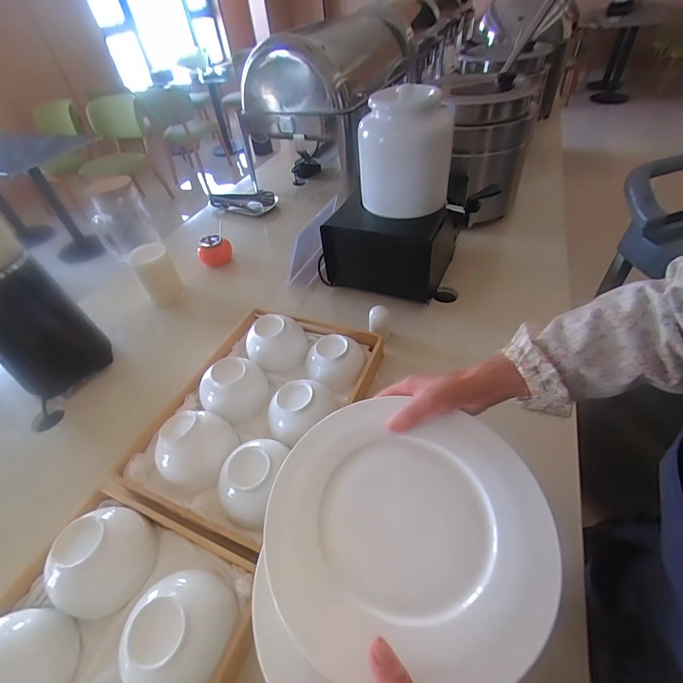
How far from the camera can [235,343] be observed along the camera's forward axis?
75.6 centimetres

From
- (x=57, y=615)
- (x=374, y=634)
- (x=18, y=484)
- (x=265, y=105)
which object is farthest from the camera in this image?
(x=265, y=105)

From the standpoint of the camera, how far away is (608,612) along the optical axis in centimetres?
36.5

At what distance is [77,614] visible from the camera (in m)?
0.43

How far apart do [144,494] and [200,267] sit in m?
0.64

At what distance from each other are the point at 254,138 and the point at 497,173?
0.81 m

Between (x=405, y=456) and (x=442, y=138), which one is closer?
(x=405, y=456)

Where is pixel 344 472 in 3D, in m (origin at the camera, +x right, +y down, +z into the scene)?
(0.003, 0.136, 0.377)

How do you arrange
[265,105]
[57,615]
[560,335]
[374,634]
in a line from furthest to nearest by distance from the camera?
[265,105]
[57,615]
[560,335]
[374,634]

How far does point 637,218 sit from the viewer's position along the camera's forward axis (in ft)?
2.74

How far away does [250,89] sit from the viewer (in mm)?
1261

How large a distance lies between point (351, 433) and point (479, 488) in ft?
0.45

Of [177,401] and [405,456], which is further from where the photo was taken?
[177,401]

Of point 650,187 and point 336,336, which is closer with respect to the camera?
point 336,336

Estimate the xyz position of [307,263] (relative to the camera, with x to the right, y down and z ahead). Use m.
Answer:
(-0.089, -0.205, 0.949)

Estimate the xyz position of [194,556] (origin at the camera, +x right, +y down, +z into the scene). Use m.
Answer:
(-0.195, 0.285, 0.481)

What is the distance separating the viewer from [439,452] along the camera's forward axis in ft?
1.23

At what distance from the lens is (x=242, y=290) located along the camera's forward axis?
100.2 centimetres

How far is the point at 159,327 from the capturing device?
88.0 cm

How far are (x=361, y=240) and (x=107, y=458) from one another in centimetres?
64.6

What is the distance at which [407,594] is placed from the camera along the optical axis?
29.7 cm

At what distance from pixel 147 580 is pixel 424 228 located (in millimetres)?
736

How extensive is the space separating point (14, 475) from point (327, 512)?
620mm
